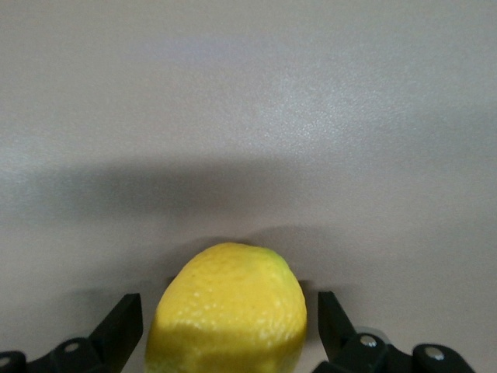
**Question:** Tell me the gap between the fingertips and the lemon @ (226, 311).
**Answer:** roughly 0.057 metres

